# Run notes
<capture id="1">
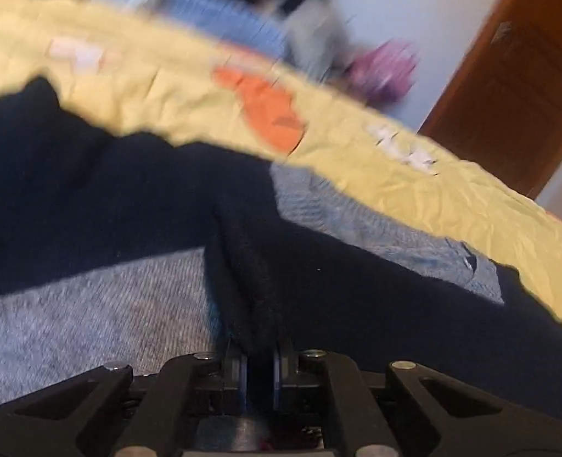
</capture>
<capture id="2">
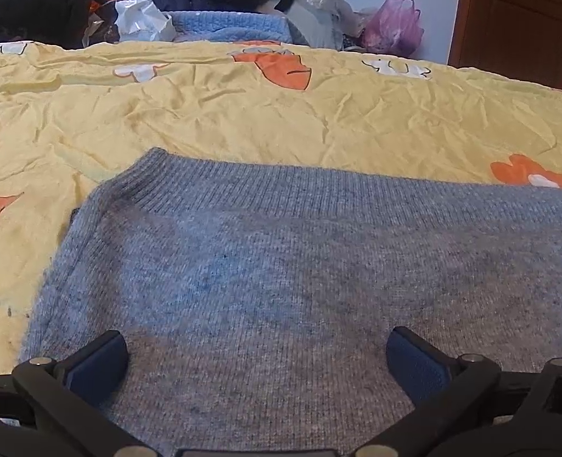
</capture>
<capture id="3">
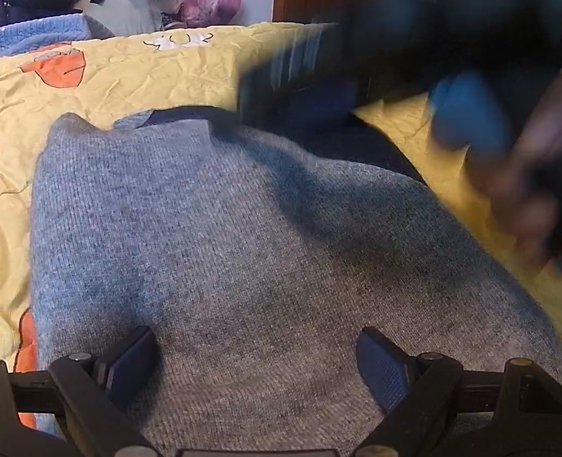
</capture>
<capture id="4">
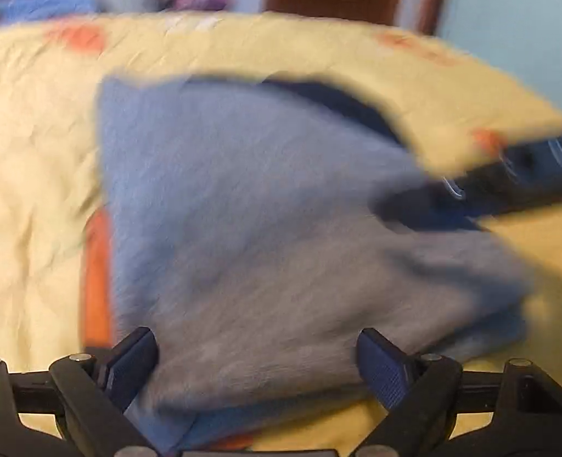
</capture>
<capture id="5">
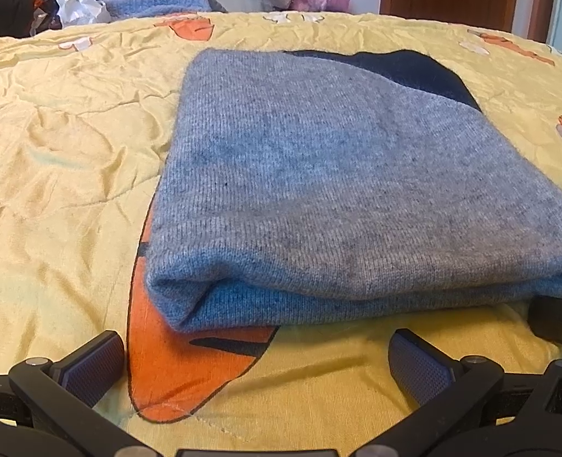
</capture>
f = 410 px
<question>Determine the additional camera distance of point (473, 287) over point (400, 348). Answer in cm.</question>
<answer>2.5 cm</answer>
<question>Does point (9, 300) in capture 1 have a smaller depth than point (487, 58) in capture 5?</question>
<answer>yes</answer>
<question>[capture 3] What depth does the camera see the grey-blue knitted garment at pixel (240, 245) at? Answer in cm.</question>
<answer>16.7 cm</answer>
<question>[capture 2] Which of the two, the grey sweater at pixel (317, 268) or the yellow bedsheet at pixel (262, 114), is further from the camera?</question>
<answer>the yellow bedsheet</answer>
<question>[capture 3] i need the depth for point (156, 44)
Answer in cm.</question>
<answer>55.1 cm</answer>
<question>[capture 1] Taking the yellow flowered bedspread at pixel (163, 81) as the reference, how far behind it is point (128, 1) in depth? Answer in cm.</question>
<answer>24.7 cm</answer>
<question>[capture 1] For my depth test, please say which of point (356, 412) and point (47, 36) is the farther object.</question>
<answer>point (47, 36)</answer>
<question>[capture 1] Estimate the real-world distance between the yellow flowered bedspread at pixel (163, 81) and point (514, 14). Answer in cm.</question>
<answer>230.2 cm</answer>
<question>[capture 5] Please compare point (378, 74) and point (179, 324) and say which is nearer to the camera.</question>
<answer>point (179, 324)</answer>
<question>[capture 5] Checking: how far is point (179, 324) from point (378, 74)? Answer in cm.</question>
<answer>22.9 cm</answer>
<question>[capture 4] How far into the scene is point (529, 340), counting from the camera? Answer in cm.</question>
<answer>20.1 cm</answer>
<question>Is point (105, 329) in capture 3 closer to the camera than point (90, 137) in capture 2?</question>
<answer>yes</answer>
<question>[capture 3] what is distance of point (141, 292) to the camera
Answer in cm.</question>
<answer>14.6 cm</answer>
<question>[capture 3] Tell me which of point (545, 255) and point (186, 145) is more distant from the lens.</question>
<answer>point (186, 145)</answer>
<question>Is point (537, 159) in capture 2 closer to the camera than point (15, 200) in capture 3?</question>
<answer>no</answer>
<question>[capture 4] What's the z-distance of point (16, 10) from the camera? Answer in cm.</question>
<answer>67.8 cm</answer>
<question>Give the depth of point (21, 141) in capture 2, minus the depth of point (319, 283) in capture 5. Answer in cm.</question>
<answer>14.5 cm</answer>
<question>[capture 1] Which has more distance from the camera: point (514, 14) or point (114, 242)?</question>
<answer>point (514, 14)</answer>
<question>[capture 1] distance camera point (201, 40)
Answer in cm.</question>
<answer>44.5 cm</answer>
